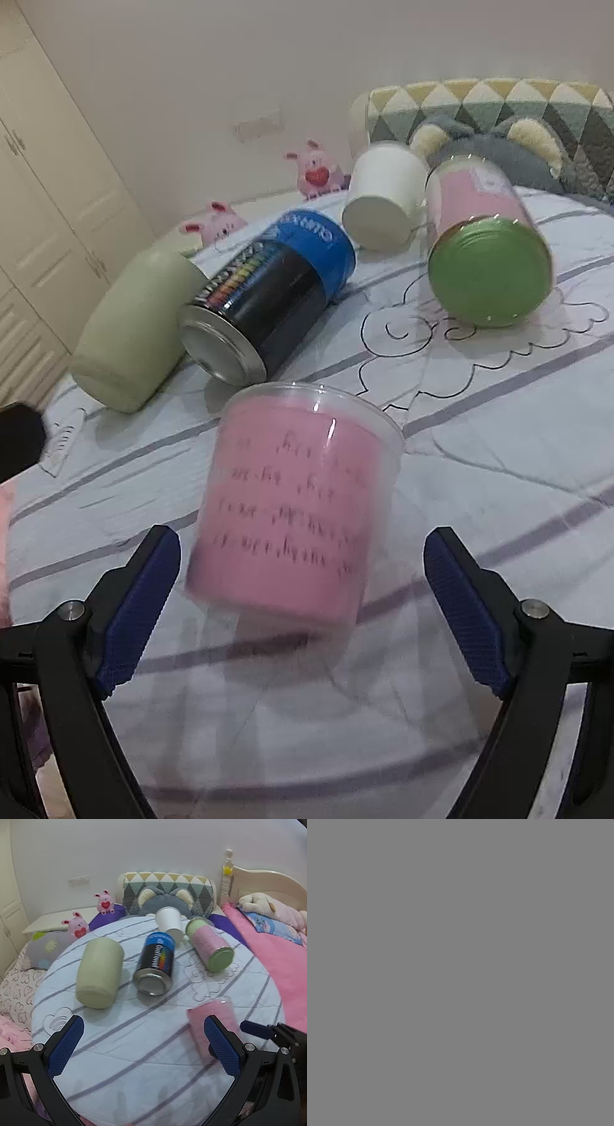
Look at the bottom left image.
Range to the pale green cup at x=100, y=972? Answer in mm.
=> In camera coordinates, the pale green cup at x=100, y=972 has a depth of 202 mm.
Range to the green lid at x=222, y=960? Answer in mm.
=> In camera coordinates, the green lid at x=222, y=960 has a depth of 265 mm.
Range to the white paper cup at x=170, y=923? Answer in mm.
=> In camera coordinates, the white paper cup at x=170, y=923 has a depth of 330 mm.
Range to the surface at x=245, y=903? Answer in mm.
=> In camera coordinates, the surface at x=245, y=903 has a depth of 852 mm.
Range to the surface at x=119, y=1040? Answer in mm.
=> In camera coordinates, the surface at x=119, y=1040 has a depth of 186 mm.
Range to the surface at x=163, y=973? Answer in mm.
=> In camera coordinates, the surface at x=163, y=973 has a depth of 211 mm.
